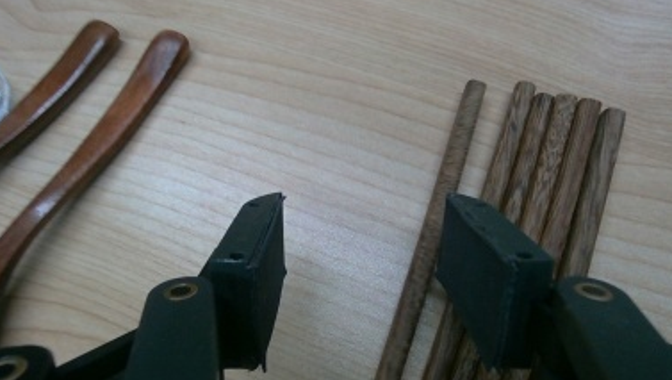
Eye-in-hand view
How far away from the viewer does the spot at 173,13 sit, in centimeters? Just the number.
16.8
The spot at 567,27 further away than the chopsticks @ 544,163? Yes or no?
Yes.
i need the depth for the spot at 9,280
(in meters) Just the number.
0.117
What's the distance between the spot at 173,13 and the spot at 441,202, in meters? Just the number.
0.139
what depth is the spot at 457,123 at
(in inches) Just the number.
5.3
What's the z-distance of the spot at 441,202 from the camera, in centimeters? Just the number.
12.5
